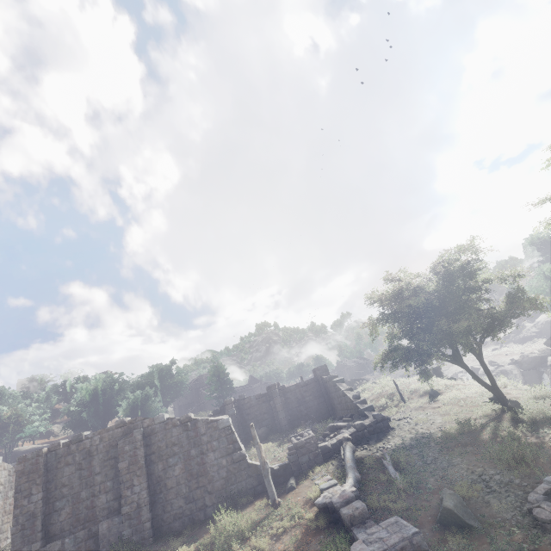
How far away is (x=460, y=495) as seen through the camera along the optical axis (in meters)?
9.44

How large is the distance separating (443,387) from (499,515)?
16.8m

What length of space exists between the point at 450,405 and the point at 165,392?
51575 millimetres

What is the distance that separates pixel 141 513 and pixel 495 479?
52.1 feet

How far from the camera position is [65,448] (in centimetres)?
1533

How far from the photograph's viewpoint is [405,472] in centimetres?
1203

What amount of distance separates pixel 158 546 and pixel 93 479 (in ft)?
16.1

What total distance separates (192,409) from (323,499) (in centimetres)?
6232

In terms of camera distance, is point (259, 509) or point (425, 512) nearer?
point (425, 512)

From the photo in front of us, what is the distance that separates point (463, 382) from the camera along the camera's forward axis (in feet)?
79.6

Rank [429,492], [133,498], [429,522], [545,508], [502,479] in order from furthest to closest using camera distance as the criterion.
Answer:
1. [133,498]
2. [429,492]
3. [502,479]
4. [429,522]
5. [545,508]

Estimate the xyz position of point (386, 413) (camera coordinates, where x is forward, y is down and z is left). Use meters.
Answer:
(22.55, 11.31, -9.05)

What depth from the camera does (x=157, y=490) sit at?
14742 millimetres

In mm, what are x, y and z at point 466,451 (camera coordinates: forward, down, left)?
(11859, 7579, -8209)

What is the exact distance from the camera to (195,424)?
53.5 ft

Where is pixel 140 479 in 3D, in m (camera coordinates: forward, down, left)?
(14.58, 10.82, 7.13)

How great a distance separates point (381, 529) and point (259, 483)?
9.90 m

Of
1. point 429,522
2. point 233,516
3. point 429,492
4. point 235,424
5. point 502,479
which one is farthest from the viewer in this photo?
point 235,424

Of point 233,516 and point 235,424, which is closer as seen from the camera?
point 233,516

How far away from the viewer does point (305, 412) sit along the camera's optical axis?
25.4 m

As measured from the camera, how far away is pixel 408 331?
1795cm

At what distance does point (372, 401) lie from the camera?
27.0 m

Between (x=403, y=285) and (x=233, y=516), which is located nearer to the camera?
(x=233, y=516)
